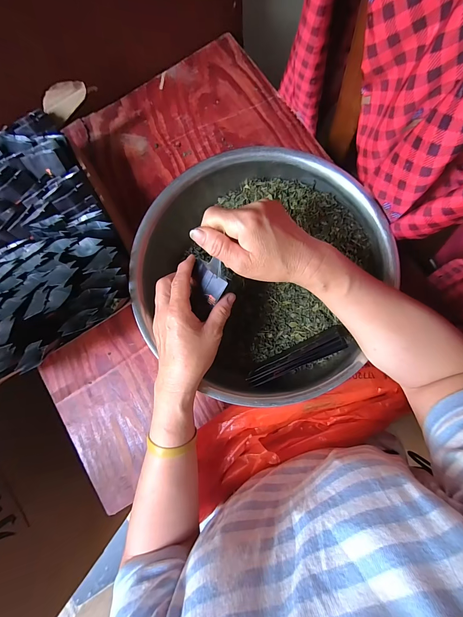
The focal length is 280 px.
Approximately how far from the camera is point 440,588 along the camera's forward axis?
170 mm

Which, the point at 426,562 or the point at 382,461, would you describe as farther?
the point at 382,461

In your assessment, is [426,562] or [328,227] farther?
[328,227]

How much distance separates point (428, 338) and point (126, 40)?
2.631ft

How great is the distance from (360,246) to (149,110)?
18.15 inches

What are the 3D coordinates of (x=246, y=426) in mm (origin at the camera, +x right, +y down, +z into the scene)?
(21, 161, 376)

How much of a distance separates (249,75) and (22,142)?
40.2 cm

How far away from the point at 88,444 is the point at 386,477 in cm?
41.5

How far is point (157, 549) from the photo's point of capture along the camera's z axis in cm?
30.6

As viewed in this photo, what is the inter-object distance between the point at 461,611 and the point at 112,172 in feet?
2.13

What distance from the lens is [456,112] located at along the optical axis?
0.21 metres

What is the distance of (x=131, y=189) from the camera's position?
19.74 inches

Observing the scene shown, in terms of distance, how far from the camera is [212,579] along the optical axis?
0.23m

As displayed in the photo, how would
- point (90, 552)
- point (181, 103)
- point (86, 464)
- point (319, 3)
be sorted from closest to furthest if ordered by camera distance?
point (319, 3) < point (86, 464) < point (181, 103) < point (90, 552)

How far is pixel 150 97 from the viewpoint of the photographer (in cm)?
52.2

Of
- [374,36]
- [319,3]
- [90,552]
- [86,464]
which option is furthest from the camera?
[90,552]

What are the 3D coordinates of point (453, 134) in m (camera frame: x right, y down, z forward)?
(0.178, -0.139, 0.222)

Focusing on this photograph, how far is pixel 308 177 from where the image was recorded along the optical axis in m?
0.39

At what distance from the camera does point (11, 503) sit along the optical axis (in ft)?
1.84

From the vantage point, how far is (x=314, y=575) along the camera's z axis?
0.21 meters

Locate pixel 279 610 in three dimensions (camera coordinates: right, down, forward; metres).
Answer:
(0.036, 0.228, 0.209)

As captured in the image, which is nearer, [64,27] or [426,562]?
[426,562]

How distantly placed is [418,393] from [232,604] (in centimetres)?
26.5
